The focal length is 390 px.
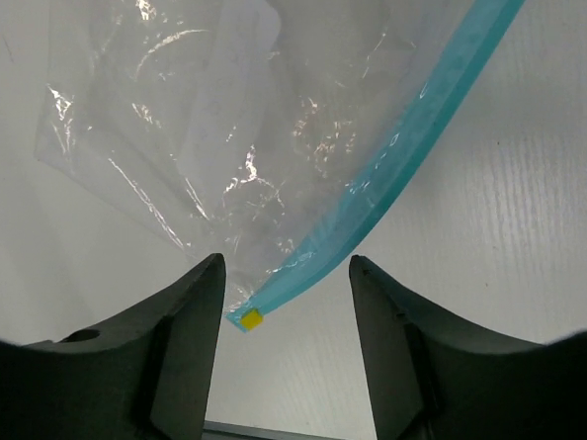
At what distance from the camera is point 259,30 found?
0.610 feet

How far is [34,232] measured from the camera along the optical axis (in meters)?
0.316

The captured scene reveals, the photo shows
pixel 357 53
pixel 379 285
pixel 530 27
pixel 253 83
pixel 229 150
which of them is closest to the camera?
pixel 379 285

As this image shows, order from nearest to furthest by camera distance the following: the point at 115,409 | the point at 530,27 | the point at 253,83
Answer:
the point at 115,409 → the point at 530,27 → the point at 253,83

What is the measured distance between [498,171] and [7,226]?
37.1 centimetres

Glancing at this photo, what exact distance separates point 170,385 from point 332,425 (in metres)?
0.232

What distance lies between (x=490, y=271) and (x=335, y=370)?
0.396 ft

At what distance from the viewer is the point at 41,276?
33.7cm

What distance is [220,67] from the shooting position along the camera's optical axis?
0.201 meters

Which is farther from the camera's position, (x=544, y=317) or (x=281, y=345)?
(x=281, y=345)

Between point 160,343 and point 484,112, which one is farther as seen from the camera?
point 484,112

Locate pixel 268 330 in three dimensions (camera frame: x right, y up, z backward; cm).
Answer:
(-1.7, -7.6, -26.4)

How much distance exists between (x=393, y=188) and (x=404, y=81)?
51 millimetres

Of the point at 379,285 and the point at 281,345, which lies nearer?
the point at 379,285

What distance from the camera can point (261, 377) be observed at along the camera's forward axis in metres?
0.285

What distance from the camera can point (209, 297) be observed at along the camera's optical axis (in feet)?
0.392

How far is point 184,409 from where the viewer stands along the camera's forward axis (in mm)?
95

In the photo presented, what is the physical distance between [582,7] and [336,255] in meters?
0.151

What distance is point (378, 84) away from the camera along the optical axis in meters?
0.176

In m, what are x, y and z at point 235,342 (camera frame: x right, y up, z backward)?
(-0.042, -0.089, -0.280)

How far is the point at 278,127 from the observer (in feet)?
0.666

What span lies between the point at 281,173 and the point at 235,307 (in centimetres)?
10.4

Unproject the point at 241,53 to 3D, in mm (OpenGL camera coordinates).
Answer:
(-26, 84, -194)
